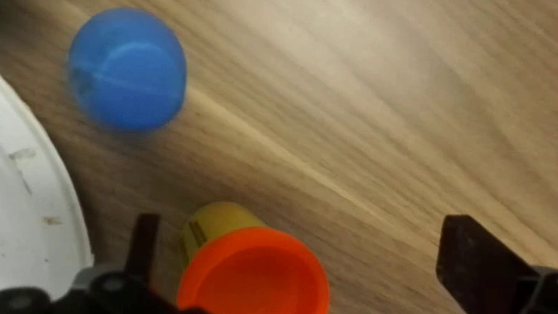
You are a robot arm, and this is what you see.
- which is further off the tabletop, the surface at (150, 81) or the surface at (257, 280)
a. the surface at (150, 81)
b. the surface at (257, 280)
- a
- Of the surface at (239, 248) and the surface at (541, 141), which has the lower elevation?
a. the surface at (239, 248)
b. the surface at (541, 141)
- b
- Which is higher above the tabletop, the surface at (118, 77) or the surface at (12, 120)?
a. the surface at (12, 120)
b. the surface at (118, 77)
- b
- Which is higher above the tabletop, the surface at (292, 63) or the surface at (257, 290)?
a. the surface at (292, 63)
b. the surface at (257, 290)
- b
